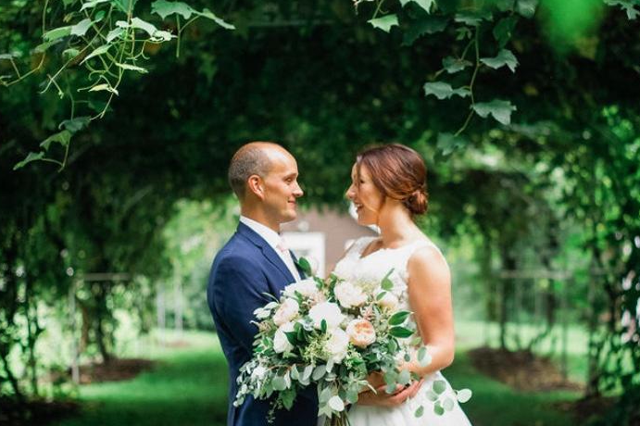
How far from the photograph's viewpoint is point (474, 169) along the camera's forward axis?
1292 centimetres

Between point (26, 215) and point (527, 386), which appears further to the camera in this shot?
point (527, 386)

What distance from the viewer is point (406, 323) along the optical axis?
3.20m

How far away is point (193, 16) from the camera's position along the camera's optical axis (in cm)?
465

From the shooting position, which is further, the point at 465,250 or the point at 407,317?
the point at 465,250

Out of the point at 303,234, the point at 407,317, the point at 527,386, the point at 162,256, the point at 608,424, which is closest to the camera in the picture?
the point at 407,317

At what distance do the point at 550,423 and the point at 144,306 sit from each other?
8.52 m

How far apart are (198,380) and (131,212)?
320cm

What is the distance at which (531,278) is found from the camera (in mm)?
13959

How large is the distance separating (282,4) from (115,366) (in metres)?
9.51

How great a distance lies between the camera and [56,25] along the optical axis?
3.96 metres

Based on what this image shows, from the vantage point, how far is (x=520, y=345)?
13984 mm

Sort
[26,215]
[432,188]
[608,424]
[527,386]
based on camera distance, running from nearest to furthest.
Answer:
1. [608,424]
2. [26,215]
3. [527,386]
4. [432,188]

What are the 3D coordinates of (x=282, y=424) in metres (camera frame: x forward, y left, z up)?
(3.11, 0.13, -0.72)

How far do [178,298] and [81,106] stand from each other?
1185cm

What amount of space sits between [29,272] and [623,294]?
17.3 ft

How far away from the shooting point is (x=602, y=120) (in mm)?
7734

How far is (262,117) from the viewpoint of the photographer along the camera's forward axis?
329 inches

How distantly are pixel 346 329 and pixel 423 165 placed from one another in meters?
0.78

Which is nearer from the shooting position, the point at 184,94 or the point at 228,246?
the point at 228,246

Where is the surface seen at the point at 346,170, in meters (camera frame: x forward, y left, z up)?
(12.60, -0.37, 0.57)

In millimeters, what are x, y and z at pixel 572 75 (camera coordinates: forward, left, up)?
(5726, -1579, 859)

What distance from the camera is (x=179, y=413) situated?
9.68m
